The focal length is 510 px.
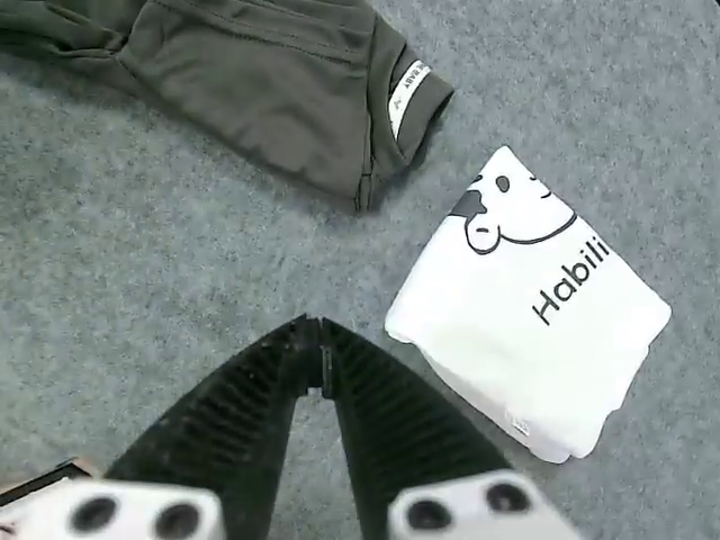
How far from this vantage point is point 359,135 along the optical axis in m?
0.27

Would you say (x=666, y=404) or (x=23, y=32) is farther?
(x=666, y=404)

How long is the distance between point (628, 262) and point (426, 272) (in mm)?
164

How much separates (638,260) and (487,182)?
142mm

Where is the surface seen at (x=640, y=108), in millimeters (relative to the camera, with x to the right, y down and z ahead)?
(202, -109, 362)

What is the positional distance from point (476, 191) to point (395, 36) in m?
0.10

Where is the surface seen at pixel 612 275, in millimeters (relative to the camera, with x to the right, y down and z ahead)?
(168, 7, 333)

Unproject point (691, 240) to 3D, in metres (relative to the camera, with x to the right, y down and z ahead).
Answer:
(0.249, -0.017, 0.379)

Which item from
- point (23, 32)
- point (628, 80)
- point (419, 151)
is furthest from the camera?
point (628, 80)

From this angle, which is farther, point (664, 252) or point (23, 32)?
point (664, 252)

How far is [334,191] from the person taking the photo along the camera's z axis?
0.28 metres

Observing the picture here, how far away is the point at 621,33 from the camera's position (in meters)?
0.35

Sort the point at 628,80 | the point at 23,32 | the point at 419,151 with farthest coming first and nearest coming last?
the point at 628,80 > the point at 419,151 > the point at 23,32

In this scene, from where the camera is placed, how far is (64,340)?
25.8 centimetres

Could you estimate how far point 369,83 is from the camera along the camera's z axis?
27.6cm

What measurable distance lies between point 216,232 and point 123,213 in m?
0.05

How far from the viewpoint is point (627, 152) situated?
360 mm

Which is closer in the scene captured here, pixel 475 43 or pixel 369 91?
pixel 369 91

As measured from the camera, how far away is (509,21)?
329mm

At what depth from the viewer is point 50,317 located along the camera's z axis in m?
0.26

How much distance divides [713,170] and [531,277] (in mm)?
190

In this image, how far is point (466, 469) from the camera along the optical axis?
3.38 inches

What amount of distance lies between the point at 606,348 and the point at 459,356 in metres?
0.11
